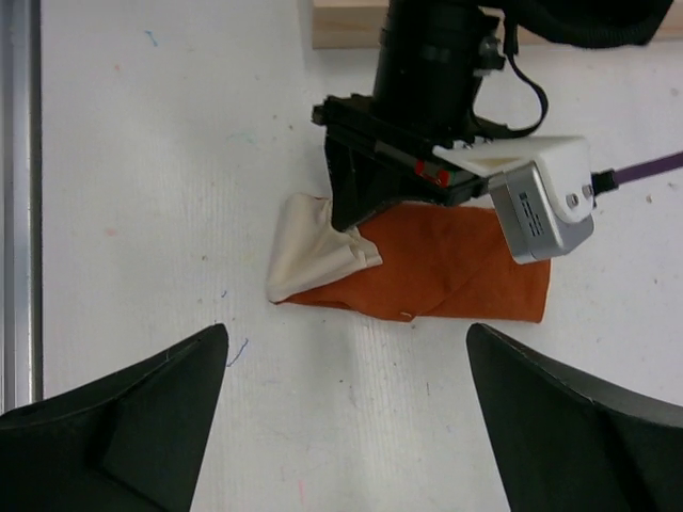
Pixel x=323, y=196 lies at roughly 32.6 cm from the camera.
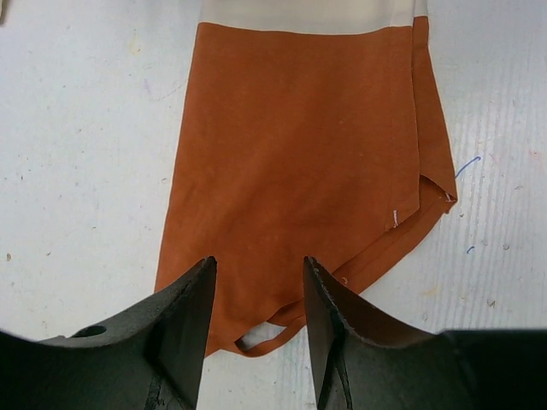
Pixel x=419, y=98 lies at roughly 19.0 cm from the camera.
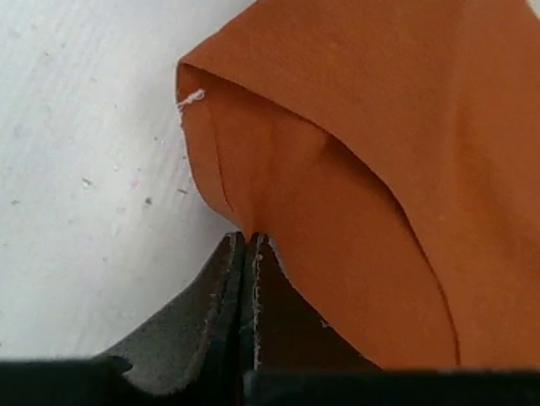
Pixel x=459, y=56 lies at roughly 17.5 cm from the camera.
